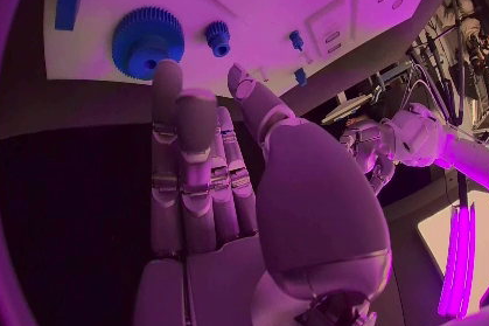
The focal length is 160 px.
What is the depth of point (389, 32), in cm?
25.4
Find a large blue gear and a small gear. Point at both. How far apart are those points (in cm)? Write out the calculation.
Large blue gear: at (148, 41), depth ~ 8.2 cm
Small gear: at (218, 37), depth ~ 11.6 cm
Difference across the image ~ 4.5 cm
Depth difference = 11.6 - 8.2 = 3.4 cm
Distance = sqrt(difference across the image**2 + depth difference**2) = sqrt(4.5**2 + 3.4**2) = 5.6 cm
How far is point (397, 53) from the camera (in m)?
0.401
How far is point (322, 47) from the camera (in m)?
0.209
